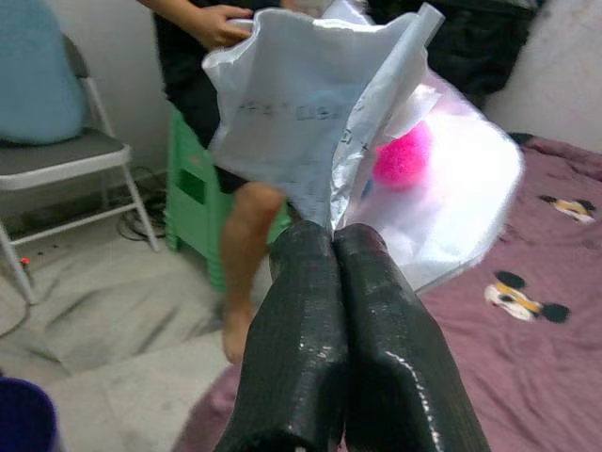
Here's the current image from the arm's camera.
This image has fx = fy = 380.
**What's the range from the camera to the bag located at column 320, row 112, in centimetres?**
That's 12.5 centimetres.

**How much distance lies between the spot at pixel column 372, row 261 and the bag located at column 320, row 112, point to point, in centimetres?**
My estimate is 6.6 centimetres.

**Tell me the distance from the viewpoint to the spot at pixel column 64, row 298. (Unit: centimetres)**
I'd estimate 113.6 centimetres.

